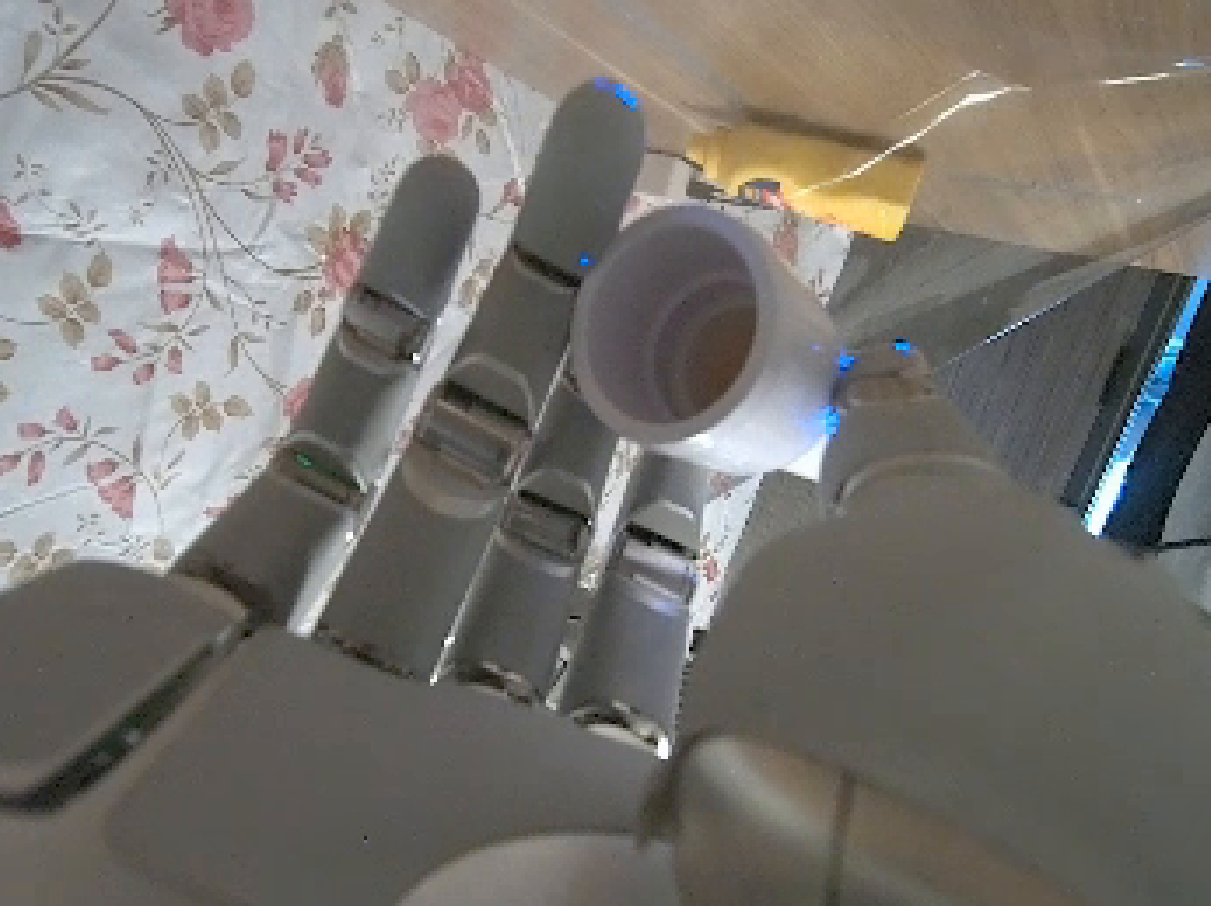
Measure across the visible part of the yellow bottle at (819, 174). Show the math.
Physical span: about 18.5 cm
Opposite edges: (692, 142), (913, 198)
Span in pixels = sqrt((913 - 692)^2 + (198 - 142)^2) = 228 px
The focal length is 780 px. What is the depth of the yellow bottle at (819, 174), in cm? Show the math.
Distance from the camera = focal length * physical span / span in pixels = 780 * 18.5 / 228 = 63.3 cm
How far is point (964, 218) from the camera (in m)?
0.75
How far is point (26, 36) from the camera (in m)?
0.53
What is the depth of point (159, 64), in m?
0.58
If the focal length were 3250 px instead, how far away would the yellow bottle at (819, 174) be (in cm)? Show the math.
Distance from the camera = focal length * physical span / span in pixels = 3250 * 18.5 / 228 = 263.7 cm
